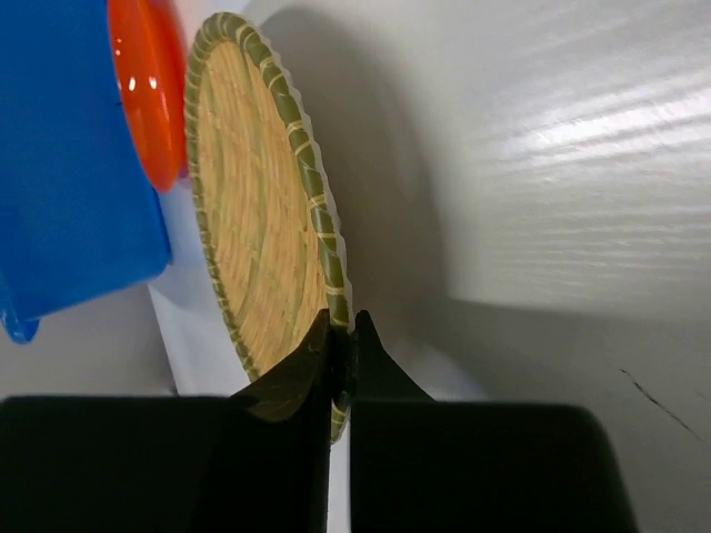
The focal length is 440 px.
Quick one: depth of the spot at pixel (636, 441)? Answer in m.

0.090 m

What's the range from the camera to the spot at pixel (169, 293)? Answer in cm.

52.2 cm

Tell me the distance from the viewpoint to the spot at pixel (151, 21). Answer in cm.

26.2 cm

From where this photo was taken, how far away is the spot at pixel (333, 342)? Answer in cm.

10.9 cm

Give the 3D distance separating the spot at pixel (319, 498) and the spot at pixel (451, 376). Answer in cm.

7.4 cm

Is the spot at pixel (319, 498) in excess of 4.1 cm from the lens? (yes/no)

yes

